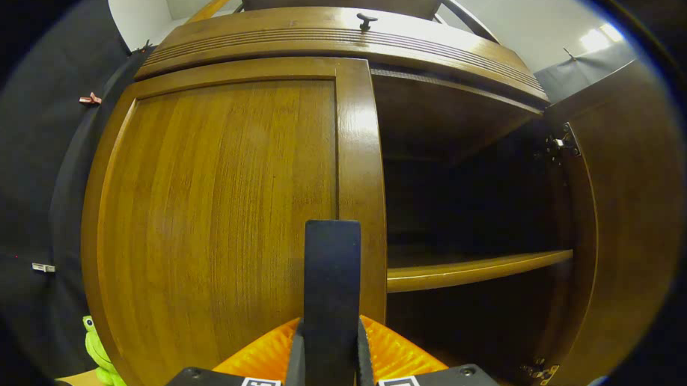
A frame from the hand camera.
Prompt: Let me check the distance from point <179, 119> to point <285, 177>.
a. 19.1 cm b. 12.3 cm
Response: b. 12.3 cm

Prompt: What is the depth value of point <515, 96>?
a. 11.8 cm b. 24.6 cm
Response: b. 24.6 cm

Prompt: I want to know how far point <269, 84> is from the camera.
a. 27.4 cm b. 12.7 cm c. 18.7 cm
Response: c. 18.7 cm

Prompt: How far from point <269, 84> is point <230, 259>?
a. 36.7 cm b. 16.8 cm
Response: b. 16.8 cm

